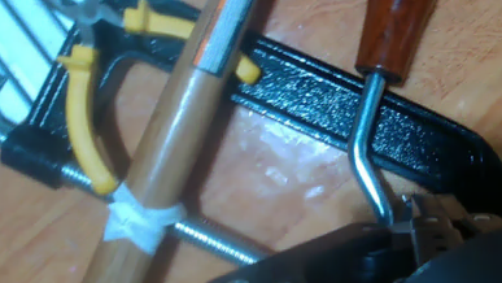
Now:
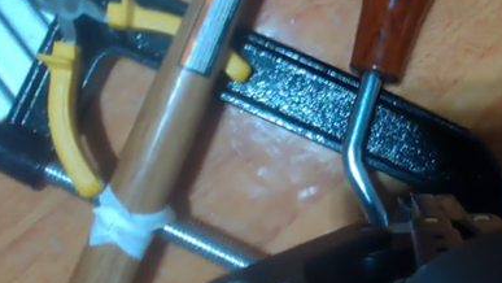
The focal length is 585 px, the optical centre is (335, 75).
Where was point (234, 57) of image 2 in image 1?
[244, 60]
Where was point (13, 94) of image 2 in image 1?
[32, 98]
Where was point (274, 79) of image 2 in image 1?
[282, 81]
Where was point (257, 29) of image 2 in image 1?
[266, 34]
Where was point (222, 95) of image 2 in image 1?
[233, 96]
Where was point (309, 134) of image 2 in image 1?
[316, 134]
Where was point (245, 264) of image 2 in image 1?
[254, 260]
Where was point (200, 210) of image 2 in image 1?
[210, 210]
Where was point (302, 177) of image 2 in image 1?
[310, 176]
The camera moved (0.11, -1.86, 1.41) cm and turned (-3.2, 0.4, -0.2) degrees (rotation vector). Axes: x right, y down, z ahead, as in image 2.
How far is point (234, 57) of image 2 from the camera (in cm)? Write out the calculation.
Same point in image 1: (244, 60)
Lens distortion: small
Corrected for the turn = (244, 60) rotated by (3.2, -0.4, 0.2) degrees = (240, 27)
Shift in y = 27 - 57 = -30 px
Pixels from centre = 27 - 75 = -48 px
Depth = (focal length * move down - pixels from centre * move ahead) / shift = (585 * (-1.86) - (-48) * 1.41) / (-30) = (-1088.1 - (-67.68)) / (-30) = -1020.42 / (-30) = 34.0 cm
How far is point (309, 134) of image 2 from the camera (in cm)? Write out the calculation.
Same point in image 1: (316, 134)
Lens distortion: small
Corrected for the turn = (316, 134) rotated by (3.2, -0.4, 0.2) degrees = (312, 101)
Shift in y = 101 - 134 = -33 px
Pixels from centre = 101 - 75 = 26 px
Depth = (focal length * move down - pixels from centre * move ahead) / shift = (585 * (-1.86) - 26 * 1.41) / (-33) = (-1088.1 - 36.66) / (-33) = -1124.76 / (-33) = 34.1 cm
